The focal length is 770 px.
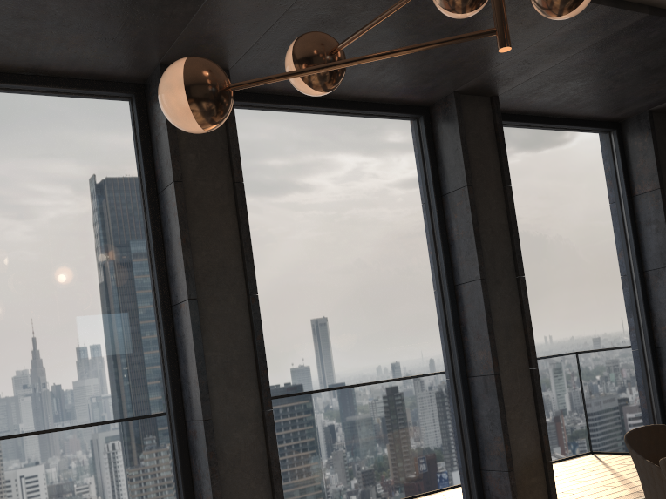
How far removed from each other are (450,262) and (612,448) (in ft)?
6.39

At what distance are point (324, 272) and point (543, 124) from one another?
7.33ft

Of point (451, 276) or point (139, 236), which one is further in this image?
point (451, 276)

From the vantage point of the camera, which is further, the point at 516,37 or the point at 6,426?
the point at 516,37

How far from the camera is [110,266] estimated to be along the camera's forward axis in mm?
3945

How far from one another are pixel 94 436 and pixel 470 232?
255 cm

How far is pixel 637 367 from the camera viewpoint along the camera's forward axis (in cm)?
582

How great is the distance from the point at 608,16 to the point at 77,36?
8.74 ft

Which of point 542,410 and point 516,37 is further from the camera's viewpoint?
point 542,410

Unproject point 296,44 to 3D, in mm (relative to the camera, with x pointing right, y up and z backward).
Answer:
(-108, 613, -2400)

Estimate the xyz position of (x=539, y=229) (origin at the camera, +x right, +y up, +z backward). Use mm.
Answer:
(1482, 141, -5558)

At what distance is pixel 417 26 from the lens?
397cm

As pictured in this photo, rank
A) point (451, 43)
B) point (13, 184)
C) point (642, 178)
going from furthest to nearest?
1. point (642, 178)
2. point (13, 184)
3. point (451, 43)

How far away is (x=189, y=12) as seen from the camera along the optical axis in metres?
3.52

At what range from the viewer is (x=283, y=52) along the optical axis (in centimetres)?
407

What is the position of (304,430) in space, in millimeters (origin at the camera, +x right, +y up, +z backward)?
(-161, -1030, -4302)

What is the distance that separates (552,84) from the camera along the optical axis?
509cm

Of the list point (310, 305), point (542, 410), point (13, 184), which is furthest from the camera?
point (542, 410)

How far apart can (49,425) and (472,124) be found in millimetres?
3120

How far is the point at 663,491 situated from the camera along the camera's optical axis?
3704mm

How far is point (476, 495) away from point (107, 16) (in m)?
3.45

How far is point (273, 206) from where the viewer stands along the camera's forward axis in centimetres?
450

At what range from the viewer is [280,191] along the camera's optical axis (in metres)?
4.54
